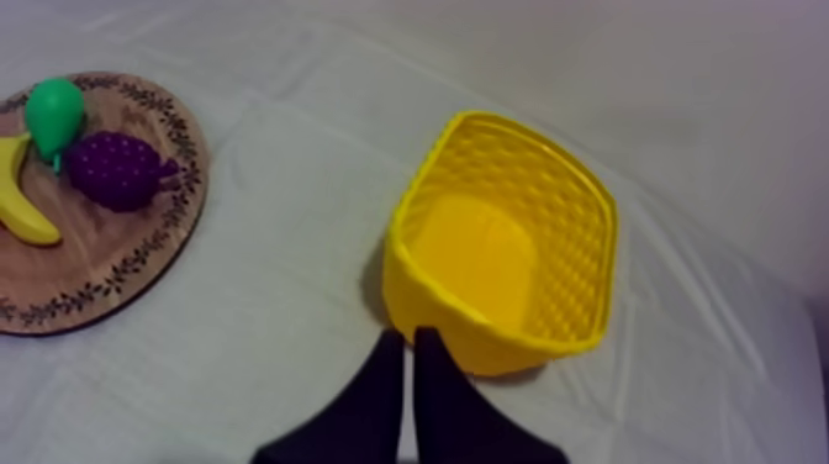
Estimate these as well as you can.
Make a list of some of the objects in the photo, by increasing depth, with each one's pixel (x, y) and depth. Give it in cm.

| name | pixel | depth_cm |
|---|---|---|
| round wooden plate | [104, 259] | 32.3 |
| purple toy grapes | [117, 172] | 32.6 |
| green toy pear | [54, 109] | 33.0 |
| yellow plastic basket | [502, 241] | 48.4 |

